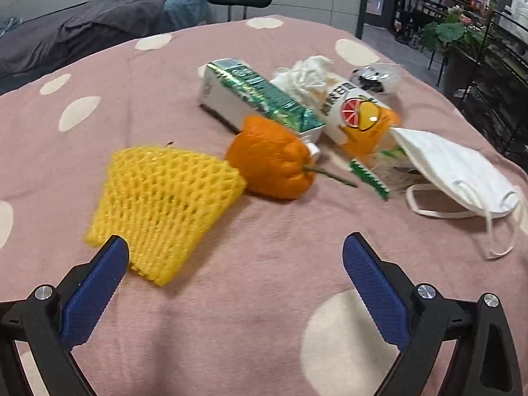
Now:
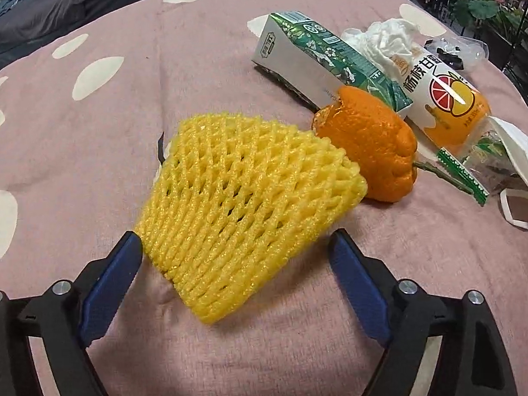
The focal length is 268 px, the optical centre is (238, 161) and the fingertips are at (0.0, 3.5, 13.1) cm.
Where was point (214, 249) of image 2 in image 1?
[155, 235]
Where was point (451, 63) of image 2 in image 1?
[371, 87]
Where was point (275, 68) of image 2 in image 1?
[213, 105]
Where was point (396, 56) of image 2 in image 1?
[311, 88]
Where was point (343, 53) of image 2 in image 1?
[262, 90]
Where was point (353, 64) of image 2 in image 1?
[269, 98]
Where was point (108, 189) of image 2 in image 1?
[85, 199]
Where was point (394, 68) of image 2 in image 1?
[310, 98]
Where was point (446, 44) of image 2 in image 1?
[368, 71]
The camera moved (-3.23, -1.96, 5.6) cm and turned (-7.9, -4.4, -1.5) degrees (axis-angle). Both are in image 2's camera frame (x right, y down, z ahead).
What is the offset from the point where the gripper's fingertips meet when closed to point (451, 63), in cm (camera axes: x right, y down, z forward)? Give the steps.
Same point in image 1: (371, 87)
Lens distortion: too large to triangulate
Depth: about 17.8 cm
Right of the camera: about 20.0 cm
Down from the camera: about -9.2 cm
From the fingertips = (right, down, depth) - fingertips = (20.0, -9.2, 17.8) - (0.0, 3.5, 13.1) = (20.0, -12.7, 4.7) cm
Would closing now pinch that exact spot? no
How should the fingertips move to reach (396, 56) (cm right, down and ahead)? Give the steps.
Same point in image 1: (311, 88)
Lens distortion: too large to triangulate
Depth: about 17.3 cm
Right of the camera: about 12.5 cm
Down from the camera: about -8.2 cm
From the fingertips = (right, down, depth) - fingertips = (12.5, -8.2, 17.3) - (0.0, 3.5, 13.1) = (12.5, -11.7, 4.2) cm
Would closing now pinch that exact spot? no
